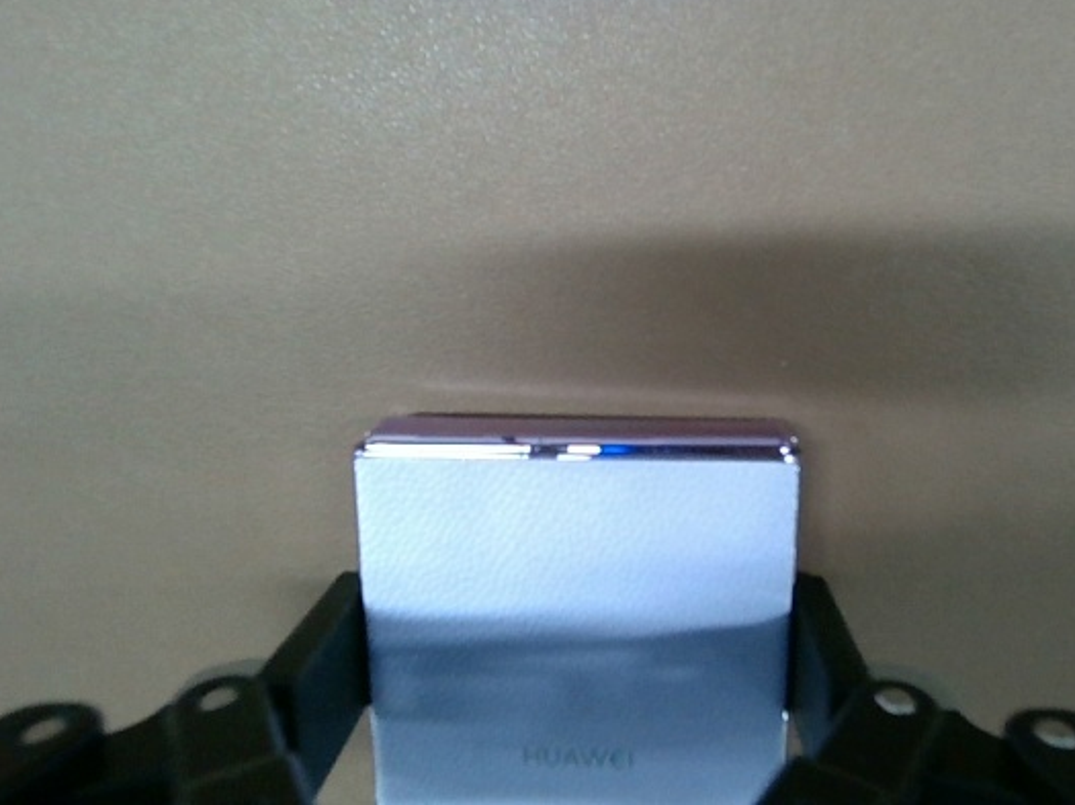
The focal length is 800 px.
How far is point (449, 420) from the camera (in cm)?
14.2
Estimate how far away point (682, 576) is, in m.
0.131
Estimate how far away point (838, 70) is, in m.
0.132
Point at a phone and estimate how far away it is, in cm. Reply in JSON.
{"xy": [576, 578], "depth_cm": 13.1}
